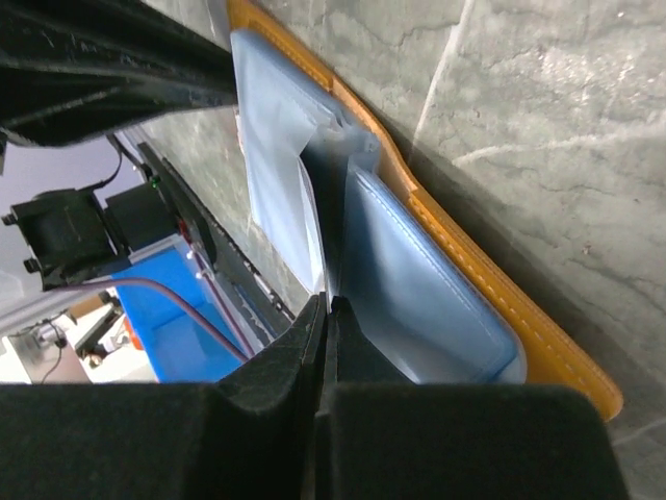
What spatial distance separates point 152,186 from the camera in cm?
47.6

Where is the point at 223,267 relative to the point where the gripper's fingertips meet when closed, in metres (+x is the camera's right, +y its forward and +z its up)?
(-0.104, 0.288, 0.002)

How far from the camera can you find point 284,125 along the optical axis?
0.144 metres

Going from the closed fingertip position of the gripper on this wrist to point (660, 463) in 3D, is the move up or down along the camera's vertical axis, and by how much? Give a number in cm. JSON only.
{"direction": "down", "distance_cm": 2.4}

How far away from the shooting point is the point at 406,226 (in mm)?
108

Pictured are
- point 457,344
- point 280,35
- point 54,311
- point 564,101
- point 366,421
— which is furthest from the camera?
point 54,311

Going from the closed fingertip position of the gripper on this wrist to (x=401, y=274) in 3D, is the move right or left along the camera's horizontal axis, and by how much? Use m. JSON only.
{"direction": "right", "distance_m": 0.018}

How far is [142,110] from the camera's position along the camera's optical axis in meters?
0.178

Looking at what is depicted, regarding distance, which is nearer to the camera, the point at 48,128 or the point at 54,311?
the point at 48,128

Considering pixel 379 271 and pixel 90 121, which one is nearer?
pixel 379 271

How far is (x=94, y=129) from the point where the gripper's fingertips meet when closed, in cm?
11.7

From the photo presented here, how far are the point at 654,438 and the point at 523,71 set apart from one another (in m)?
0.074

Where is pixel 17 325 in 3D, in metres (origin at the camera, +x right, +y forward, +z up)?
(-0.512, 0.743, -0.122)

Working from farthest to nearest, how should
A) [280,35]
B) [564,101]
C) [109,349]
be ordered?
[109,349] > [280,35] > [564,101]

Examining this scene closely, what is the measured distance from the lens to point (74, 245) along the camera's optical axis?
1.383ft

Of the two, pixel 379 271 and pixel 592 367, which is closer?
pixel 592 367

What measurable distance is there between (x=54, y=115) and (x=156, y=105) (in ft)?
0.119

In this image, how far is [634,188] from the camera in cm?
6.7

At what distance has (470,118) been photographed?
89 millimetres

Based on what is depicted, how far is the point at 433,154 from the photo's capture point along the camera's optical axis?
0.104 m

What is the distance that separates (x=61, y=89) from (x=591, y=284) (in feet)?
0.563

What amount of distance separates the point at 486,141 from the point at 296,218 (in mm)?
85

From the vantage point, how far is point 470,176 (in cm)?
9.6

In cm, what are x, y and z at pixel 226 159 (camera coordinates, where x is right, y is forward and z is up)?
(-6.2, 26.4, 5.2)

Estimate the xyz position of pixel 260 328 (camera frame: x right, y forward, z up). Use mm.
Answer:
(-62, 390, -67)

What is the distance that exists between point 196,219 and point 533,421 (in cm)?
41.4
